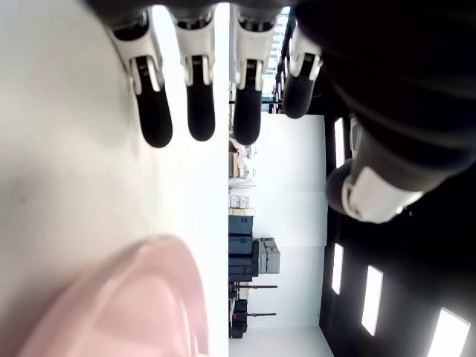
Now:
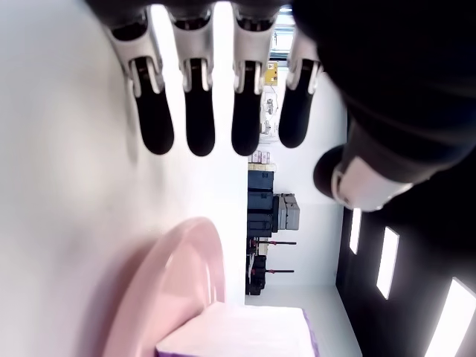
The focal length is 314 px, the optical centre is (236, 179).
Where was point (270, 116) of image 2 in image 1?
[248, 160]
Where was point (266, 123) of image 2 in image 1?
[244, 168]
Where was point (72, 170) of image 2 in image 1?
out of view
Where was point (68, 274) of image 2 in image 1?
out of view
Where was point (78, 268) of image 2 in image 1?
out of view
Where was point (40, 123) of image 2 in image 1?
out of view
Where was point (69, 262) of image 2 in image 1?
out of view
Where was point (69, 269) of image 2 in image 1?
out of view
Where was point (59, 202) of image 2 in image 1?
out of view
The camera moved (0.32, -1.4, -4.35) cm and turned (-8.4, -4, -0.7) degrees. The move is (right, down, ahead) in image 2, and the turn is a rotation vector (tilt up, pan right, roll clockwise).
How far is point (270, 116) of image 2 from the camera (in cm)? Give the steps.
In image 1: (248, 160)
Lens distortion: small
With the camera's turn undone = (248, 160) rotated by (8.4, 4, 0.7) degrees = (271, 113)
Disparity in y = 113 - 116 = -3 px, too small to triangulate
Depth ≈ 499.6 cm
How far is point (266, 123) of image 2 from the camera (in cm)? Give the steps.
In image 1: (244, 168)
Lens distortion: small
With the camera's turn undone = (244, 168) rotated by (8.4, 4, 0.7) degrees = (267, 121)
Disparity in y = 121 - 123 = -2 px, too small to triangulate
Depth ≈ 499.7 cm
